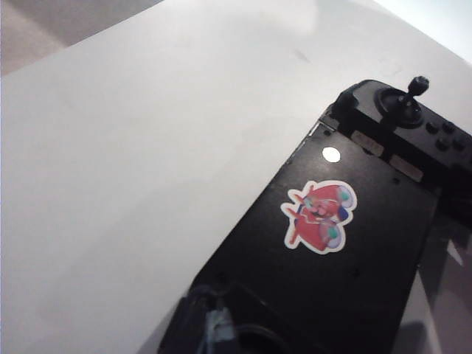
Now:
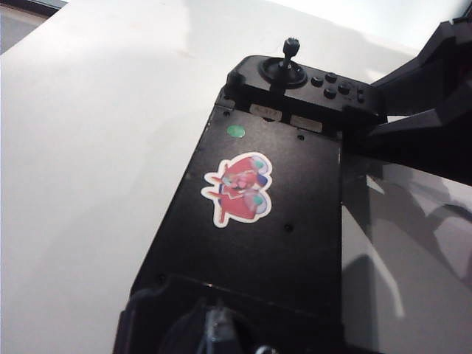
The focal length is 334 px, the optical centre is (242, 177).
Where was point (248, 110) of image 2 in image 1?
[350, 136]
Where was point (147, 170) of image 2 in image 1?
[236, 163]
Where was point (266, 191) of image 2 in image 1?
[344, 226]
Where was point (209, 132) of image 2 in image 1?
[305, 147]
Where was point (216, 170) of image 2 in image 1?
[301, 189]
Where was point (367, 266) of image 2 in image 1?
[419, 335]
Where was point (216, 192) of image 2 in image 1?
[295, 211]
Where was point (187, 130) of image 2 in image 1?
[283, 134]
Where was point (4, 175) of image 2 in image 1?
[116, 129]
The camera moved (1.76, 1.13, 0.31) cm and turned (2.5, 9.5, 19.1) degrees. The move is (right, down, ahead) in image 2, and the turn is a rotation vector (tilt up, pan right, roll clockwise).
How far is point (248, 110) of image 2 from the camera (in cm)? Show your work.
Same point in image 1: (350, 136)
Lens distortion: small
Corrected for the turn = (350, 136) rotated by (-2.5, -9.5, -19.1) degrees = (276, 129)
Shift in x = 276 − 248 = 28 px
Pixels from centre = 276 − 242 = 34 px
Depth = (focal length × move right − pixels from centre × move ahead) / shift = (334 × 1.76 − 34 × 0.31) / 28 = (587.84 − 10.54) / 28 = 577.3 / 28 = 20.6 cm
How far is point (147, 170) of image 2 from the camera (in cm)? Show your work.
Same point in image 1: (236, 163)
Lens distortion: small
Corrected for the turn = (236, 163) rotated by (-2.5, -9.5, -19.1) degrees = (179, 189)
Shift in x = 179 − 147 = 32 px
Pixels from centre = 179 − 242 = -63 px
Depth = (focal length × move right − pixels from centre × move ahead) / shift = (334 × 1.76 − (-63) × 0.31) / 32 = (587.84 − (-19.53)) / 32 = 607.37 / 32 = 19.0 cm
